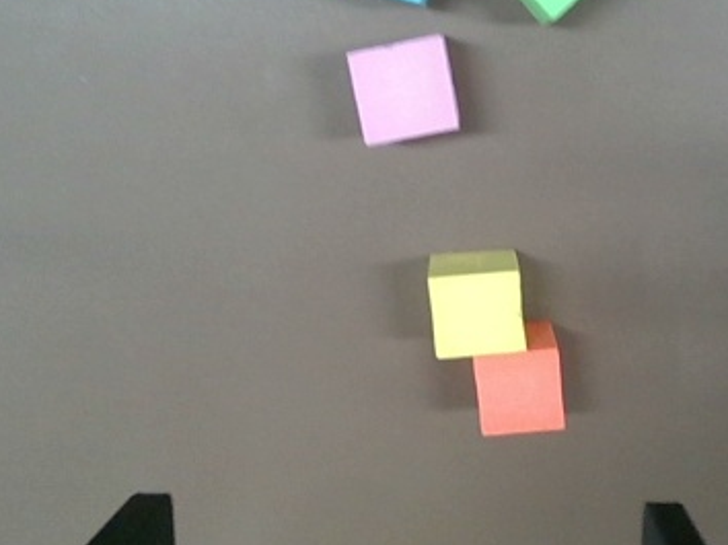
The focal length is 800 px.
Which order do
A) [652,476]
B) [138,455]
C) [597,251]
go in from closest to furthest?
[597,251]
[652,476]
[138,455]

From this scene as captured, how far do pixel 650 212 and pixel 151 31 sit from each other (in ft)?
1.252

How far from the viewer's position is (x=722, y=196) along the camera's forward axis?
55.6cm

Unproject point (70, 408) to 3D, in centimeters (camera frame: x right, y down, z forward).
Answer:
(-23.1, 10.7, 66.8)

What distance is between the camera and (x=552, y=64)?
54.6 cm

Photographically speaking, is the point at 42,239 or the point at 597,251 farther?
the point at 42,239

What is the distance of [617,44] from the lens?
53.6cm

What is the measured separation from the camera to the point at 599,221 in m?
0.573

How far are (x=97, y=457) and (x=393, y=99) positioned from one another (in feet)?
1.271

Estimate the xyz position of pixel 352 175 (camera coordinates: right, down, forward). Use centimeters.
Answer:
(-0.7, -7.1, 58.7)

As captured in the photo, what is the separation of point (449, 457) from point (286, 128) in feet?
0.943

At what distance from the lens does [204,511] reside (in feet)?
2.234

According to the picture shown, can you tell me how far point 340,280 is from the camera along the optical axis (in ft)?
2.005

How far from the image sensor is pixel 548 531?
0.650 meters

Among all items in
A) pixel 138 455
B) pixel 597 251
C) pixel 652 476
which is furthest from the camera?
pixel 138 455

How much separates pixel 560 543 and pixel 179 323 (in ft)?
1.165

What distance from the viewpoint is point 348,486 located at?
659 millimetres

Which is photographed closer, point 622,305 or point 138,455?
point 622,305

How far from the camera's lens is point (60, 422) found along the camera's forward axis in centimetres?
67.3

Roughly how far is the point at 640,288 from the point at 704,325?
59 mm

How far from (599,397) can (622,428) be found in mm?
33

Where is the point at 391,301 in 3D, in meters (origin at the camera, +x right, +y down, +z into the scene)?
(0.022, 0.022, 0.611)

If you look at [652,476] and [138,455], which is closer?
[652,476]
